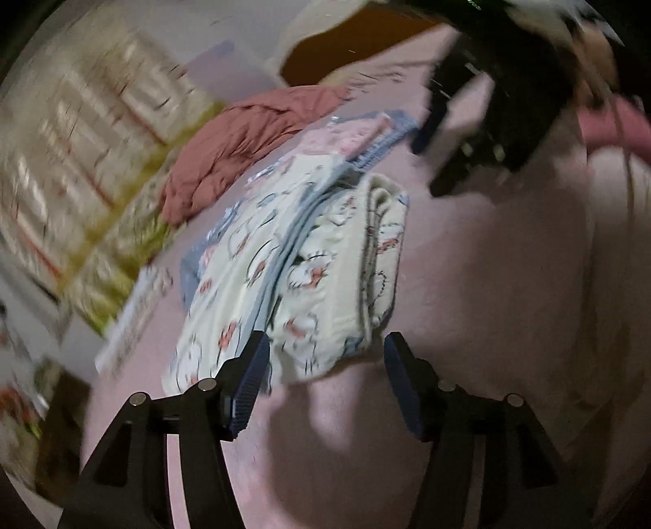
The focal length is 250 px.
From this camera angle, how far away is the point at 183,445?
0.147 ft

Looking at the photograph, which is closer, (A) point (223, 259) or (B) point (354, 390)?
(B) point (354, 390)

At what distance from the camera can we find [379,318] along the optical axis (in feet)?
0.432

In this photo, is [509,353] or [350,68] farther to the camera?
[350,68]

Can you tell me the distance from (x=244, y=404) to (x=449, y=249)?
13.2 centimetres

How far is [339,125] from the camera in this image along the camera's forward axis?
1.588 feet

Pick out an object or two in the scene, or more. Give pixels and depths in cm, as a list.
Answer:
- pink bedspread (509,284): 9.9 cm
- folded cream cartoon-print pants (325,280): 14.5 cm

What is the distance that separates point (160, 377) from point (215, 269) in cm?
19.6

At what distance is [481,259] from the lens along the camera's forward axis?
0.386 ft

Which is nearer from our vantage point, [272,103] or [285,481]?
[285,481]

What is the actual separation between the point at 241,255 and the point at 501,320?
0.201 metres

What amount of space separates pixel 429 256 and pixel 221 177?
3.341ft

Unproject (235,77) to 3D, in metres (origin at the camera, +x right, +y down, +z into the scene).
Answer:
(-0.573, -1.255, 1.174)

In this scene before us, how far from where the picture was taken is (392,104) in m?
0.416

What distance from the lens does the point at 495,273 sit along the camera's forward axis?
0.351ft

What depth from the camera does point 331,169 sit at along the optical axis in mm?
220

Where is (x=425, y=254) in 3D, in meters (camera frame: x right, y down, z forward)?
(0.062, -0.010, 0.144)

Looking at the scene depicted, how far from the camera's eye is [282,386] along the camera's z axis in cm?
14.5
